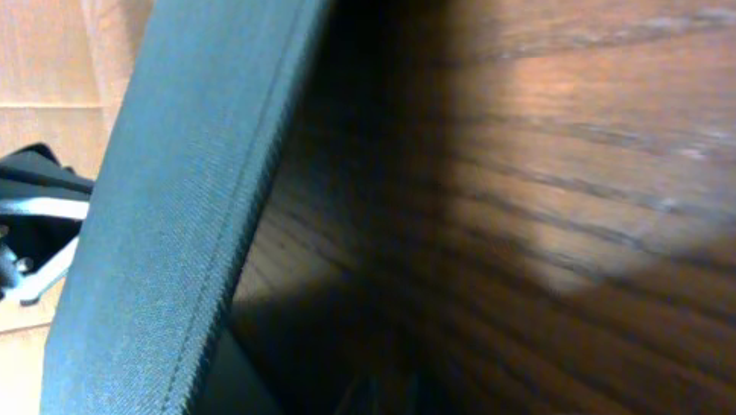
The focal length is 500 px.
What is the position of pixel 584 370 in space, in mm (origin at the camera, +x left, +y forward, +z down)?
(-28, 61, 21)

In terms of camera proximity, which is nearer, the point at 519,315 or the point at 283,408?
the point at 519,315

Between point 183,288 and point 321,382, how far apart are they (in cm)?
8.3

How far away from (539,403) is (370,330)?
0.05 meters

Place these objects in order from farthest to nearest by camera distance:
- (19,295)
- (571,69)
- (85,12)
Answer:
(85,12) > (19,295) > (571,69)

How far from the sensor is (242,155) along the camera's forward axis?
6.8 cm

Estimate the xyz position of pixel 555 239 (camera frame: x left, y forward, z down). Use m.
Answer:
(-0.024, 0.062, 0.004)

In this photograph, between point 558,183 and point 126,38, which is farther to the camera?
point 126,38

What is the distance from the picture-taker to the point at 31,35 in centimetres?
81.1

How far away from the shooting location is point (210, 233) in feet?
0.23

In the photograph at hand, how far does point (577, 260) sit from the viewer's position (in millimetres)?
60

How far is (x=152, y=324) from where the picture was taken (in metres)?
0.08

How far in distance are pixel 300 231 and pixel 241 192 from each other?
0.250 ft

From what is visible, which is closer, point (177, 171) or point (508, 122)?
point (508, 122)

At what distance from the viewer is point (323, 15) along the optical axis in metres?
0.06

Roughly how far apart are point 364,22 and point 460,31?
0.03m

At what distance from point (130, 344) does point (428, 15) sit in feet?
0.25

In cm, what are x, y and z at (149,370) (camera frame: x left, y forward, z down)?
(3.4, 7.6, 2.6)

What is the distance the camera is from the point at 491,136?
0.226 feet

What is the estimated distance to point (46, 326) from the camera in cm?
89.6

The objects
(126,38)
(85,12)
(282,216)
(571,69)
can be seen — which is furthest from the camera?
(85,12)

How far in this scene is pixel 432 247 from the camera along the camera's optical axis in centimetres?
8.6
